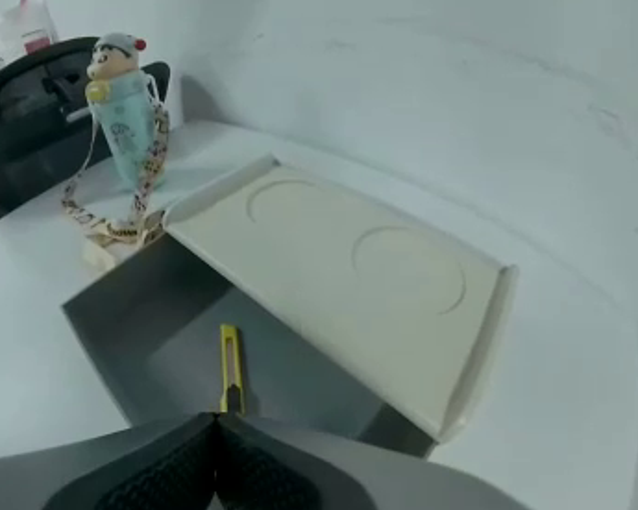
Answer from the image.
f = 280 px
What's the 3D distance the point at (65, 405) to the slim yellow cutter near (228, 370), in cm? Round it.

Close to 14 cm.

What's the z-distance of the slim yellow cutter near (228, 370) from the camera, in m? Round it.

The depth is 0.19 m.

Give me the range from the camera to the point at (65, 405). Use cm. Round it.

It's roughly 14 cm from the lens.

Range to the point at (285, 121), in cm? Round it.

50 cm or so.

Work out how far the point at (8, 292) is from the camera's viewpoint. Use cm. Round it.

Close to 19 cm.

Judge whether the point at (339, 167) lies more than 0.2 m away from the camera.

yes

